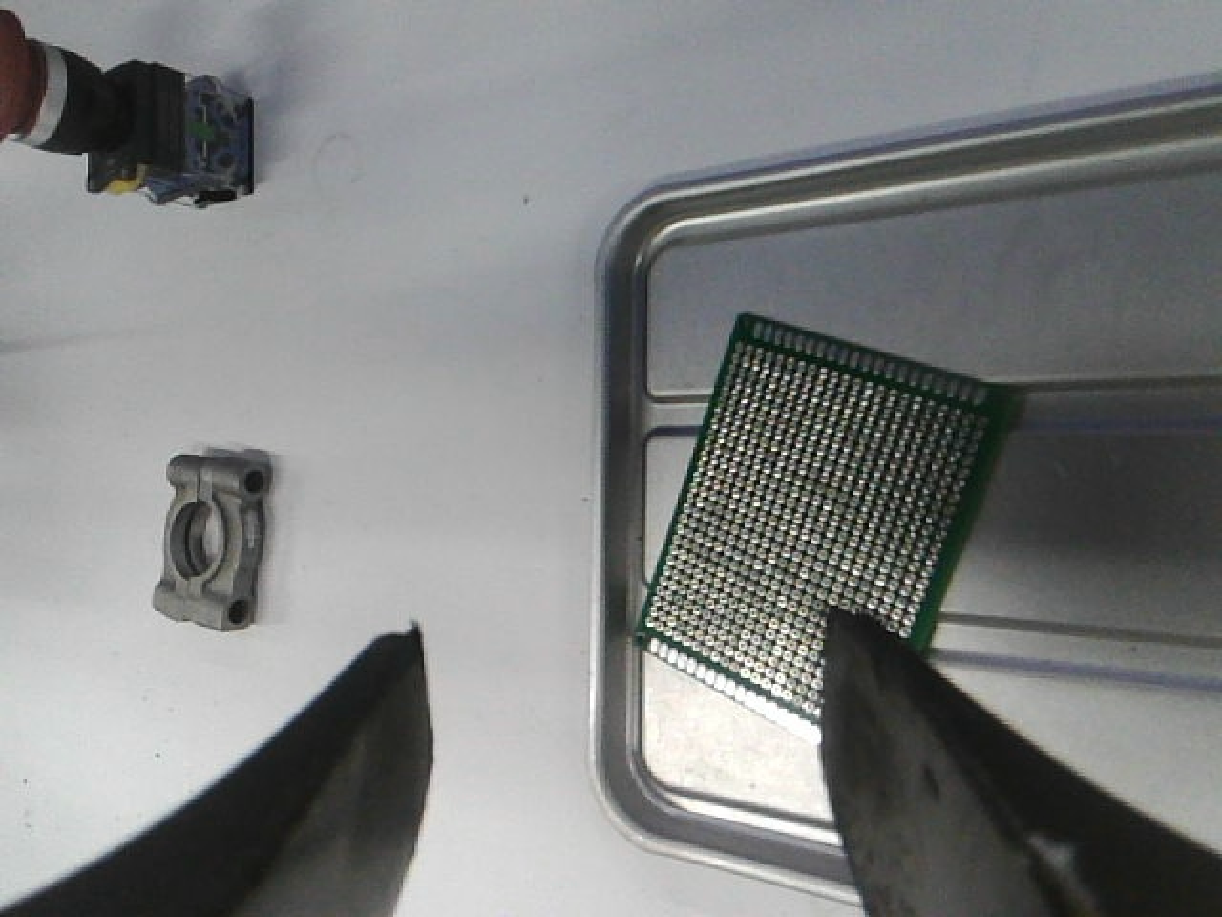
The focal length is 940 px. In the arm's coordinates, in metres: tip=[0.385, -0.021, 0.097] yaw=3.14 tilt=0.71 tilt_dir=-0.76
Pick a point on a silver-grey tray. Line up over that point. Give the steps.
Silver-grey tray: pixel (621, 383)
Spot straight below the gripper: (865, 629)
Error right in the picture ≈ -0.054 m
Error up in the picture ≈ 0.056 m
Picture right, in the arm's axes = (cos(yaw), sin(yaw)) = (cos(3.14), sin(3.14)) = (-1.000, 0.002)
Picture up, in the arm's axes = (-sin(yaw), cos(yaw)) = (-0.002, -1.000)
Move = error right * picture right + error up * picture up = -0.054 * (-1.000, 0.002) + 0.056 * (-0.002, -1.000) = (0.054, -0.056) m
Target = tip + move = (0.385, -0.021) + (0.054, -0.056) = (0.439, -0.077) m
Length of the move = sqrt(0.054^2 + (-0.056)^2) = 0.078 m
Already lined up (within 0.02 m)? 0.078 >= 0.02, so no
